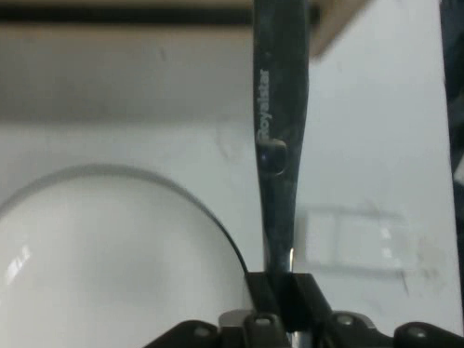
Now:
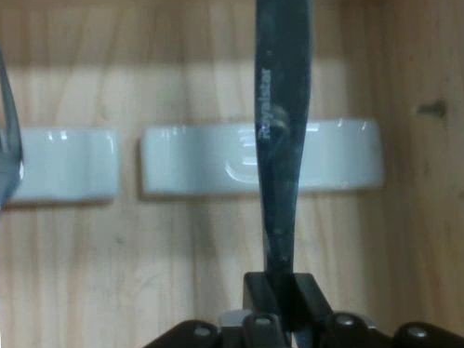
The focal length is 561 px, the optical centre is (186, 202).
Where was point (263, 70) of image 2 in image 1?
moved
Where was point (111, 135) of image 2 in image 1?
out of view
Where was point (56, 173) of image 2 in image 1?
out of view
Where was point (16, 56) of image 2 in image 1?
out of view
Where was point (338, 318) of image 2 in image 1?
on the gripper
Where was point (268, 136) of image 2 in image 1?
moved
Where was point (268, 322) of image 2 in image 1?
on the gripper
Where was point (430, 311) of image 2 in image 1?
out of view
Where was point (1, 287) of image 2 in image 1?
out of view
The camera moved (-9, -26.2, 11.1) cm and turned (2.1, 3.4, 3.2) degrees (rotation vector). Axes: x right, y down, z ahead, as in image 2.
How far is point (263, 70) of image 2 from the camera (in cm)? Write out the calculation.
In image 1: it moved, so can't triangulate
Depth ≈ 17.6 cm
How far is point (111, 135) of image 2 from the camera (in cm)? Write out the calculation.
In image 1: out of view, so can't triangulate
Depth ≈ 24.4 cm
